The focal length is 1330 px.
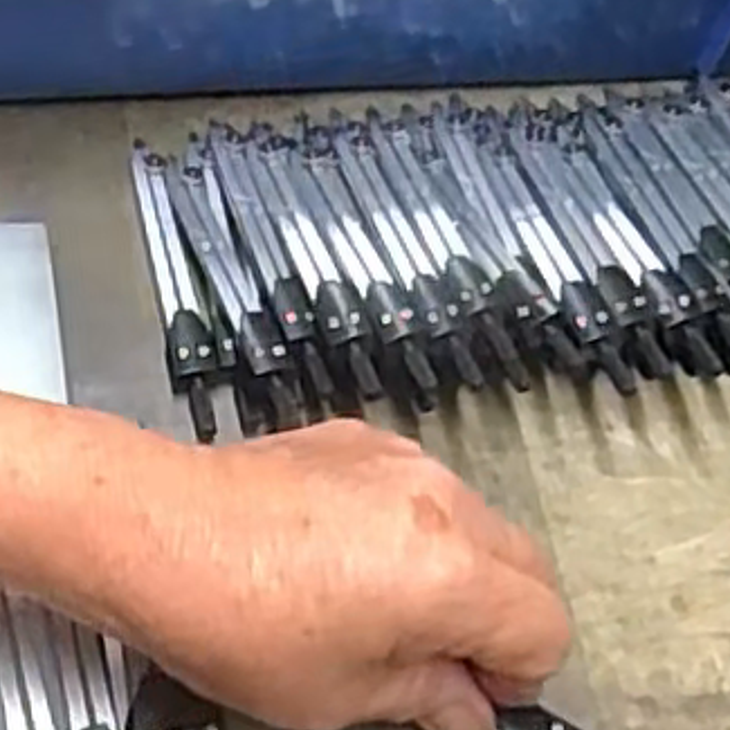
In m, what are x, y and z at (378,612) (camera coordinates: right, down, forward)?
(0.003, 0.052, 0.285)

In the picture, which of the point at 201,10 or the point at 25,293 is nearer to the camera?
the point at 25,293

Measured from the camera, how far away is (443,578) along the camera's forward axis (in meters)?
0.285

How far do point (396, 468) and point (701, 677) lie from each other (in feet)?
0.404

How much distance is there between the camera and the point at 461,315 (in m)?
0.386

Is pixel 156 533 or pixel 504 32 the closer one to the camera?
pixel 156 533

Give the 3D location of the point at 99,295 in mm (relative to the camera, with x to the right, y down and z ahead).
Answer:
(-82, -22, 407)

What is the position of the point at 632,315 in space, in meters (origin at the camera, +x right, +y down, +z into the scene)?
(0.078, -0.015, 0.395)

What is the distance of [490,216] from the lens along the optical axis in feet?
1.399

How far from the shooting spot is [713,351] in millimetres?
394

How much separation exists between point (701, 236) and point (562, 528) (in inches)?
4.10

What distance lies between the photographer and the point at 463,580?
28.6 cm

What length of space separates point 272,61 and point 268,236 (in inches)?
3.36

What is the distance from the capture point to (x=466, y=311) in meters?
0.387

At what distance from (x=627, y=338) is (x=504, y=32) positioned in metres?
0.144

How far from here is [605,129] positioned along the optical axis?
45.7 cm

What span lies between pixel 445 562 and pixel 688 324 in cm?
14.5

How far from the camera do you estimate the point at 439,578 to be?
0.936 feet

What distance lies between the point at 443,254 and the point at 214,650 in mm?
162

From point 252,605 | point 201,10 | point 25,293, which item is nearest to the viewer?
point 252,605

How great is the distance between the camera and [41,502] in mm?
278

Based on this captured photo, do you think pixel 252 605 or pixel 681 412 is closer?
pixel 252 605

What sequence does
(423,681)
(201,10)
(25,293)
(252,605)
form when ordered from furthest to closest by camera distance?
(201,10)
(25,293)
(423,681)
(252,605)
